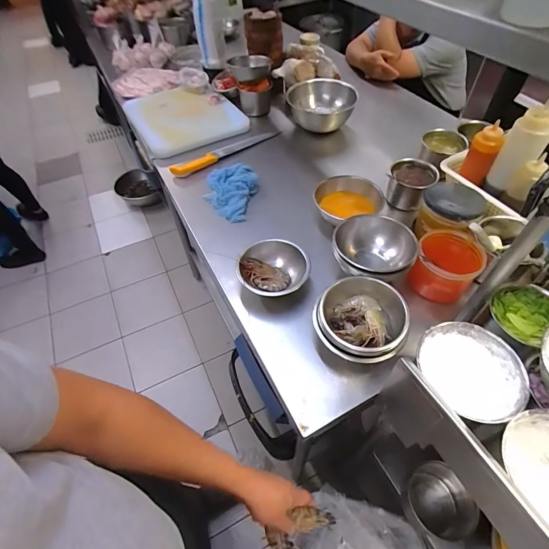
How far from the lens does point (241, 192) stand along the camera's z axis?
89.6 cm

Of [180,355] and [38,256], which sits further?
[38,256]

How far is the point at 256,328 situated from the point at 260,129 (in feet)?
2.390

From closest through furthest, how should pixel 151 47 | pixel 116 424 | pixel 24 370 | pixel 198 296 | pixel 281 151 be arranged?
1. pixel 24 370
2. pixel 116 424
3. pixel 281 151
4. pixel 151 47
5. pixel 198 296

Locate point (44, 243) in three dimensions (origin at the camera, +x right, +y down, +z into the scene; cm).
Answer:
(-128.6, -17.6, 188.0)

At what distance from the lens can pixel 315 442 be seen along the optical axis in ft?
3.686

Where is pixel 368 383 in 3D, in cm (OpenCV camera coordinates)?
(17.3, 19.9, 61.6)

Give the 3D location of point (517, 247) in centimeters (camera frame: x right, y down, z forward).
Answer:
(35.0, -3.9, 48.4)

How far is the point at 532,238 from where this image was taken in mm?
462

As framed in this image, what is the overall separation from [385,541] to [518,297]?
601 mm

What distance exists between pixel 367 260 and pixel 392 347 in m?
0.260

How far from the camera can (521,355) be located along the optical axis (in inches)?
22.84

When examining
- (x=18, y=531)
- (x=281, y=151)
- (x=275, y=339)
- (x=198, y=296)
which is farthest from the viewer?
(x=198, y=296)

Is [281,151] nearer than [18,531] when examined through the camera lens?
No

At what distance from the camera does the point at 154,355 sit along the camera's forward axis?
1536mm

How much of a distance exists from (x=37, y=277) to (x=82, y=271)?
22.5 cm

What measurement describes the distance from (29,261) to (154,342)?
2.741ft

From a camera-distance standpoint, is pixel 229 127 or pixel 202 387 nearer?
pixel 229 127

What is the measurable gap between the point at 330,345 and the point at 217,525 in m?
0.944

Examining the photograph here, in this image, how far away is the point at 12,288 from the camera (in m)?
1.769

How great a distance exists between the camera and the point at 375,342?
1.936ft

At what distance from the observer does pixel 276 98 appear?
3.924ft

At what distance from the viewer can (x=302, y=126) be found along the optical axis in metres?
1.102
